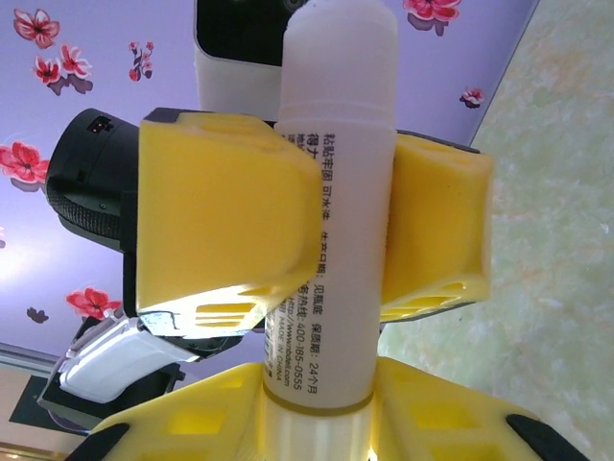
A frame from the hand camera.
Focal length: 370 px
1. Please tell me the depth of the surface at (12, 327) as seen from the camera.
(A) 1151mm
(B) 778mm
(B)
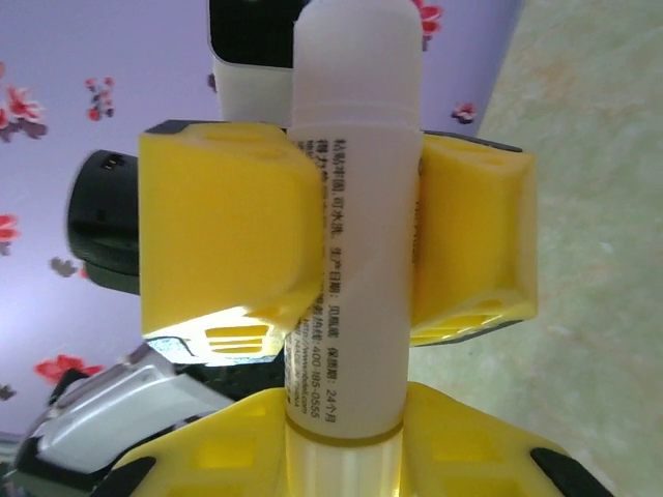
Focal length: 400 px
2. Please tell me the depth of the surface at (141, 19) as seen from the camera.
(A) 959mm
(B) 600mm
(B)
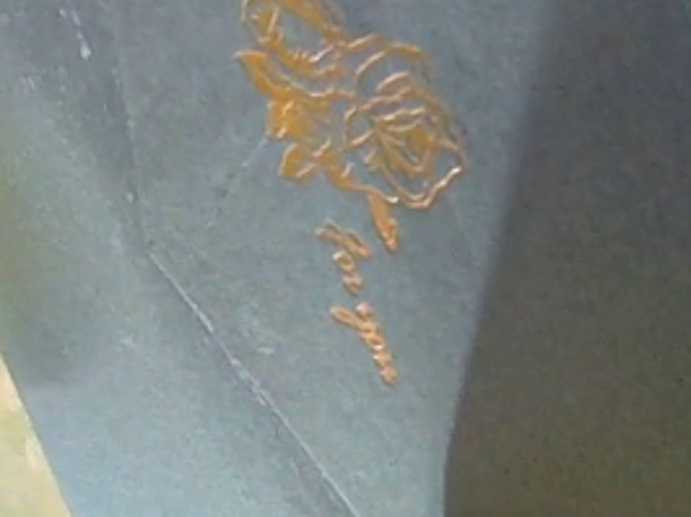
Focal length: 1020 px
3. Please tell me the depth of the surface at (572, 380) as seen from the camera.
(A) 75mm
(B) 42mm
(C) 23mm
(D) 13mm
(A)
